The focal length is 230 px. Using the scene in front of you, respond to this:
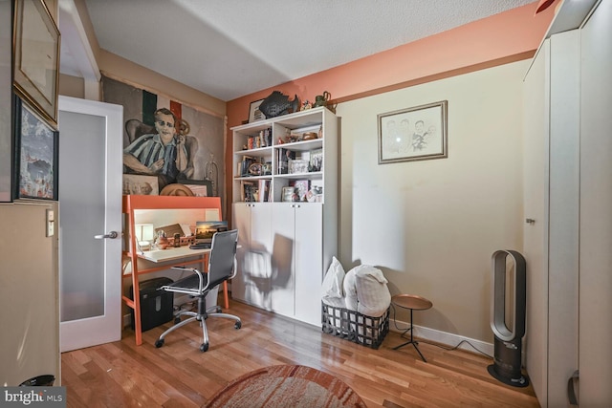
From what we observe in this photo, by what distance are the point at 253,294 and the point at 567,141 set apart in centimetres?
287

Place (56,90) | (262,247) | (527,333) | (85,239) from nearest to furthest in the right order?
(56,90) → (527,333) → (85,239) → (262,247)

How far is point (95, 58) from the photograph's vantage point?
1.99 meters

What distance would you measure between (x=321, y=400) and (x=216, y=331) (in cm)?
160

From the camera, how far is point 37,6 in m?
0.95

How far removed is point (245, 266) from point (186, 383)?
1366 millimetres

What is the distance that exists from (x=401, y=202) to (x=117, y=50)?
120 inches

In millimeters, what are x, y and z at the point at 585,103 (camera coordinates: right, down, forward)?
(1343, -482, 1126)

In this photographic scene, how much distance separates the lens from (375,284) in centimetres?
195

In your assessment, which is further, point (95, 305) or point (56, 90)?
point (95, 305)

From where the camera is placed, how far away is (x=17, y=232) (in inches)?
34.5

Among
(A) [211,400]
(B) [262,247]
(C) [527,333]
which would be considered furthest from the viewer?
(B) [262,247]

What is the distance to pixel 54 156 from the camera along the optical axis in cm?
118

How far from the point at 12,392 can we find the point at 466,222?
8.62ft

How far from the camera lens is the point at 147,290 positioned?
7.22ft

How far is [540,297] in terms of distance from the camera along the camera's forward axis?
132 centimetres

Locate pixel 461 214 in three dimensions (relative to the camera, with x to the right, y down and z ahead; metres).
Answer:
(1.30, 0.09, 1.96)

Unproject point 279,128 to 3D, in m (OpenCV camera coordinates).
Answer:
(-0.30, -0.87, 2.71)

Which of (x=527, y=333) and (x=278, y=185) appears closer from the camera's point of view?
(x=527, y=333)

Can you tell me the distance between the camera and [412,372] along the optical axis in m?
1.67

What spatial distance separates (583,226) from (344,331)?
1.71m

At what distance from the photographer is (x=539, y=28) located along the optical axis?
1.64 m

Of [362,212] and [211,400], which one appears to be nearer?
[211,400]
